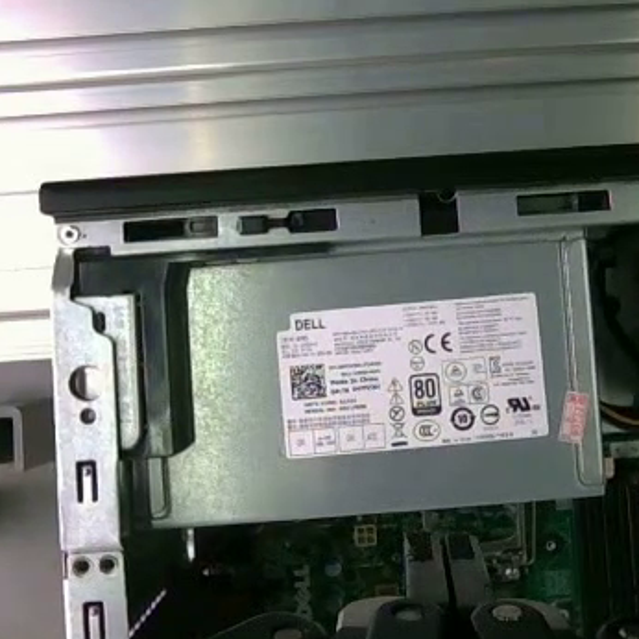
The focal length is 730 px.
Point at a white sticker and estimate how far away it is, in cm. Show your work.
Pixel: (421, 373)
Endpoints: (281, 387), (541, 365)
Span in the image = √((541 − 281)² + (387 − 365)²) = 261 px
Physical span ≈ 7.7 cm
Depth = focal length × physical span ÷ span in the image = 730 × 7.7 ÷ 261 = 21.5 cm
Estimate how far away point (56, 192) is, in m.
0.202
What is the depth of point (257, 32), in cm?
38.2
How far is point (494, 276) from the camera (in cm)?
21.7
